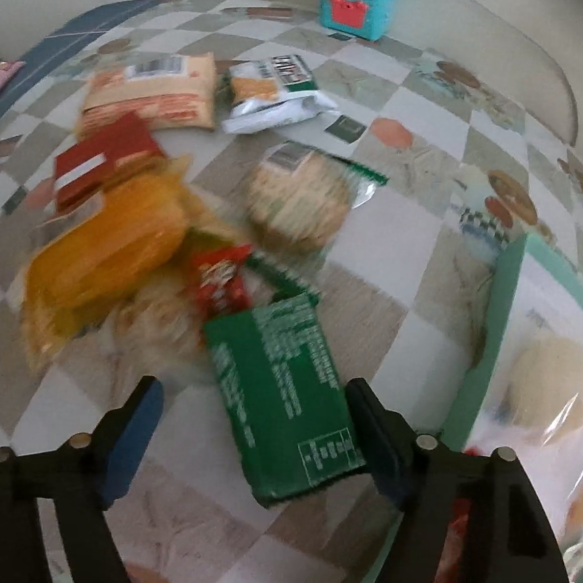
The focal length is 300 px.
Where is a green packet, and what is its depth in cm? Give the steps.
Location: (284, 399)
Edges: (229, 416), (339, 382)
Span in pixels = √((339 - 229)² + (416 - 382)²) = 115 px
True span ≈ 3.8 cm
Depth = focal length × true span / span in pixels = 300 × 3.8 / 115 = 9.9 cm
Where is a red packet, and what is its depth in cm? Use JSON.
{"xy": [123, 146], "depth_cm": 13.9}
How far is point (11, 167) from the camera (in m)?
0.182
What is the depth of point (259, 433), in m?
0.090
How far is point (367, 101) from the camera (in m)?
0.173
